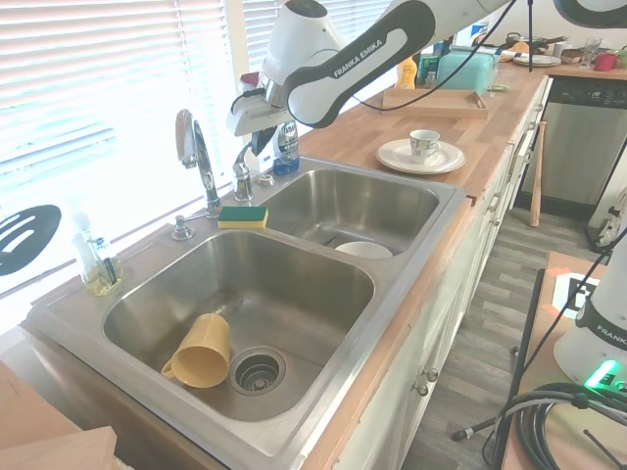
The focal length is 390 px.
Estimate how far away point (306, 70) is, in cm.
59.3
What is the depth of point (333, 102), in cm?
59.5
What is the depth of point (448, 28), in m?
0.521
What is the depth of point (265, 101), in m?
0.737
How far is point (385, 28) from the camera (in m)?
0.516
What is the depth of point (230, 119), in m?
0.738
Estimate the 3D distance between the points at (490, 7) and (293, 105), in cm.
29.9
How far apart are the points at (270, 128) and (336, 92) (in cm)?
27.6
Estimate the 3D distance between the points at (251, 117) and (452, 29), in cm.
38.3
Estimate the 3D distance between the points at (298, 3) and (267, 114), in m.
0.209
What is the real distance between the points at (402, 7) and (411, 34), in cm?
3.6
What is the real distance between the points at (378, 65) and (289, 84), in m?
0.145
